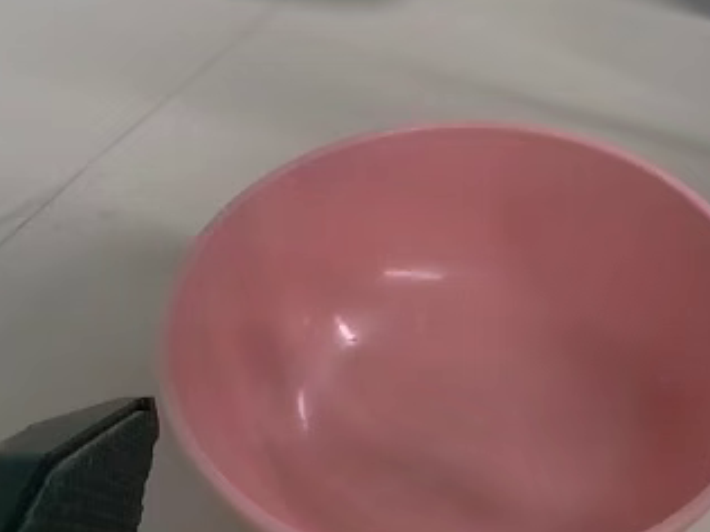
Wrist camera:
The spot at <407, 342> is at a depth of 242 mm.
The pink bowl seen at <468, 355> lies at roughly 239 mm from the camera.
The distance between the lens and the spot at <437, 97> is 340 mm.
